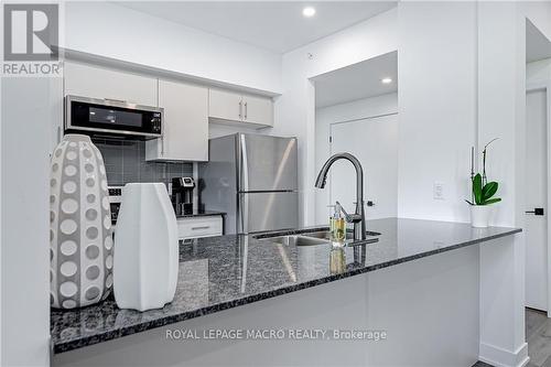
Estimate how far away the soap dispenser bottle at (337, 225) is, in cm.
148.4
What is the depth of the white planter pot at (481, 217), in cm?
212.9
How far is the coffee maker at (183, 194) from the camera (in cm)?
352.9
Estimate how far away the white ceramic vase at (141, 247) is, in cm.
71.4
